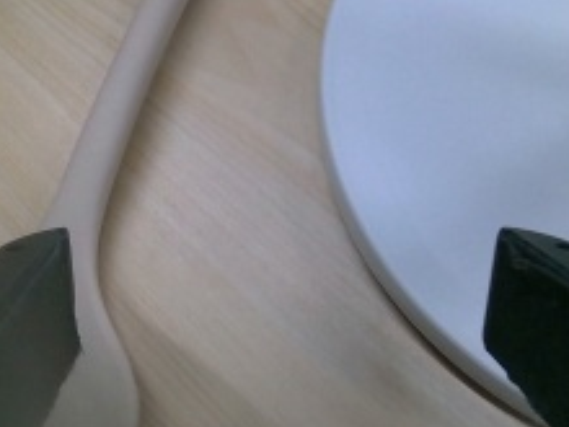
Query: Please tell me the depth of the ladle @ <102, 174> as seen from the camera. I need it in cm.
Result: 16.5
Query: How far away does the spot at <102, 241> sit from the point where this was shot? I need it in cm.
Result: 16.6
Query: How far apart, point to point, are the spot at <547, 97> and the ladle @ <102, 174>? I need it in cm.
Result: 13.1
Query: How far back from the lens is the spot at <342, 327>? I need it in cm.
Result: 15.7
